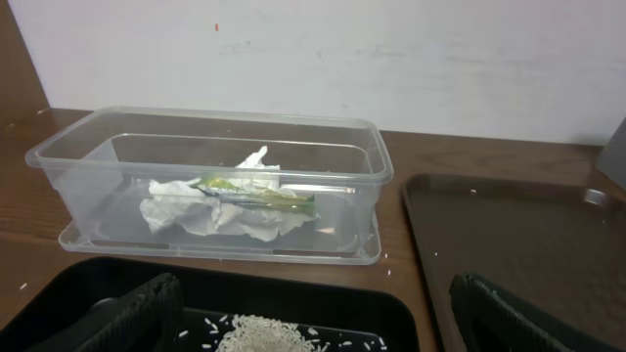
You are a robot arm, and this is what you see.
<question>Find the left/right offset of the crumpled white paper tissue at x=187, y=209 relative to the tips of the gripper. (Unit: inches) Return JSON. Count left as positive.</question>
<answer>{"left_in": 4.7}</answer>
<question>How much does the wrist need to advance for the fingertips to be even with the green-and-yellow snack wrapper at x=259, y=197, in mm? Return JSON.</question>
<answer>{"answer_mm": 176}</answer>
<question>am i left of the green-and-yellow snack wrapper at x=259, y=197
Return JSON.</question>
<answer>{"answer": false}</answer>
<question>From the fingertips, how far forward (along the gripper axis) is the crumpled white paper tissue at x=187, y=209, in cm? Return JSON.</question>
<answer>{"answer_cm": 18.0}</answer>
